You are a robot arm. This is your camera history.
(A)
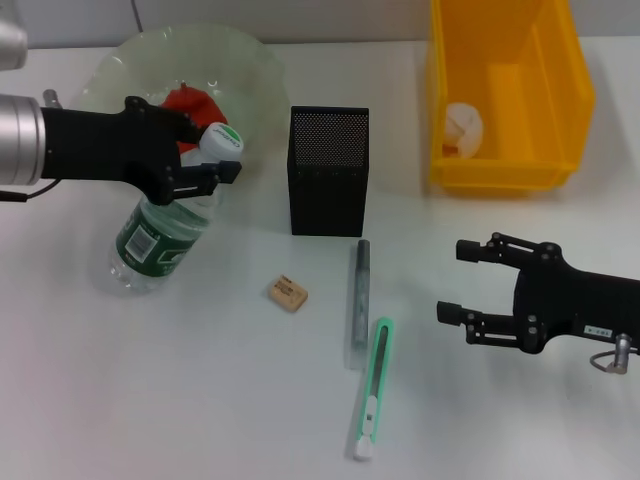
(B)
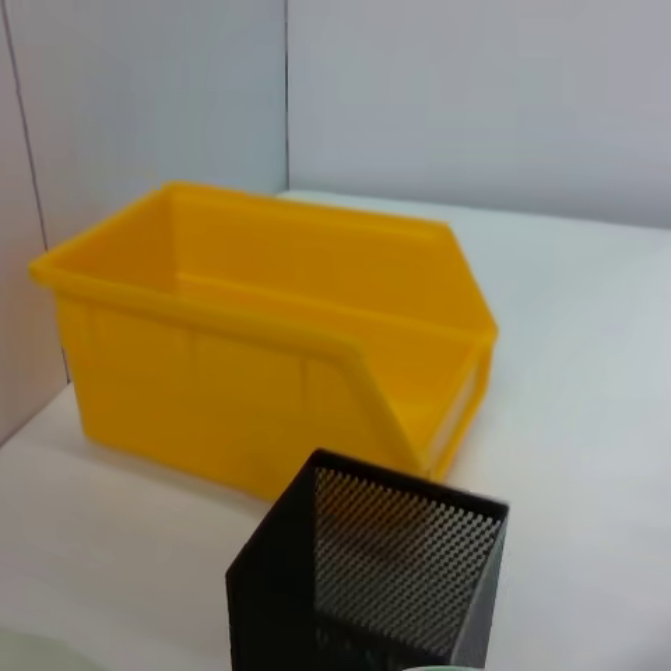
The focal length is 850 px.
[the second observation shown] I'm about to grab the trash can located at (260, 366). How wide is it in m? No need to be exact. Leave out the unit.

0.17

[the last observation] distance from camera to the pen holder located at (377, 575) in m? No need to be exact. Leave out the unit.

0.34

